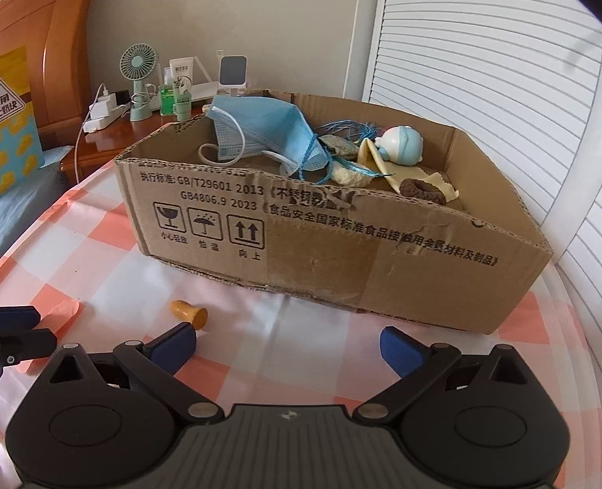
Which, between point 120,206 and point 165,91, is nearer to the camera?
point 120,206

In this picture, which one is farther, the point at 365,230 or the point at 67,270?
the point at 67,270

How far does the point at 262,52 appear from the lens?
747mm

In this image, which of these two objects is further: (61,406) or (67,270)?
(67,270)

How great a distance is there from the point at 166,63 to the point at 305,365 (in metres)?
0.936

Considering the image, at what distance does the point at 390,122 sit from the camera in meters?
0.315

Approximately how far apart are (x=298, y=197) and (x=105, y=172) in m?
0.275

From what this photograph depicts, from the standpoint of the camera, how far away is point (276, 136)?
0.270 meters

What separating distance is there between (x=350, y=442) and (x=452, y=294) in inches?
4.64

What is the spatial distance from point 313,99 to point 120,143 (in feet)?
1.421

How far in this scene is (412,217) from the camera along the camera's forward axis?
0.389ft

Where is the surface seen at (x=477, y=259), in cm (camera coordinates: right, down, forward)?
(8.6, 0.6, 12.2)

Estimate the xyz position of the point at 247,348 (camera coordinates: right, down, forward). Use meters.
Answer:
(-0.028, 0.056, 0.146)

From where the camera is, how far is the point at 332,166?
241 mm

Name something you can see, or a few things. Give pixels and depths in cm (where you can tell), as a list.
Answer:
- brown fuzzy hair tie [418,188]
- small orange cone-shaped foam earplug [190,312]: 14.8 cm
- light-blue face mask [267,130]: 26.0 cm
- open brown cardboard box [376,261]: 13.9 cm
- cream cloth [399,176]

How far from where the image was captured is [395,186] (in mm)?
245

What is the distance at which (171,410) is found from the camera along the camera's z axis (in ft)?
0.170

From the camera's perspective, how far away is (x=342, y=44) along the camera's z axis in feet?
2.503
